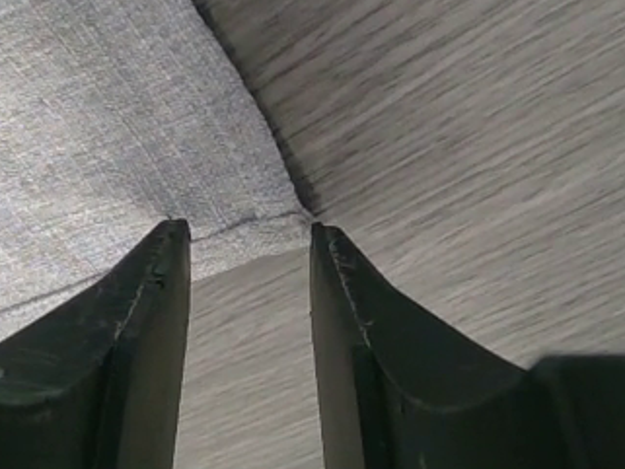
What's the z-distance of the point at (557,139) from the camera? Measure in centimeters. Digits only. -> 14.4
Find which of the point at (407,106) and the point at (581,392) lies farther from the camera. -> point at (407,106)
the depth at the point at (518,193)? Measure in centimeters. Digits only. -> 15.2
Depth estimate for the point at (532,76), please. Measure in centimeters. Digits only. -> 13.6
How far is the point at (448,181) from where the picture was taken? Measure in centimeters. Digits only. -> 15.2
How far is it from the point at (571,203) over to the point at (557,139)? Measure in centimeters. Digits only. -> 1.5
